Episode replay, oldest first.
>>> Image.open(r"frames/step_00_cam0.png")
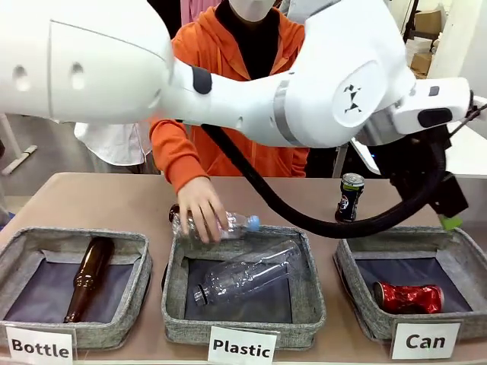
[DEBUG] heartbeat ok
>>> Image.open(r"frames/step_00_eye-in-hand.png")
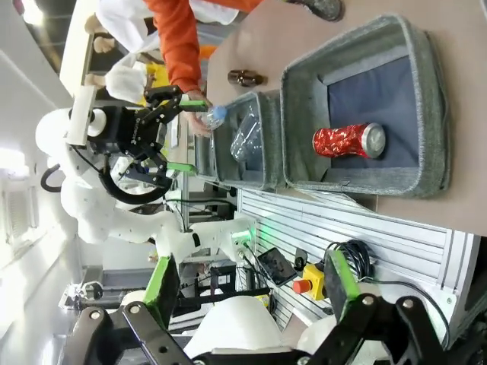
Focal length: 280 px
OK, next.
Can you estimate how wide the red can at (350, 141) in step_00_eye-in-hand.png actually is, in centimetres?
4.6 centimeters.

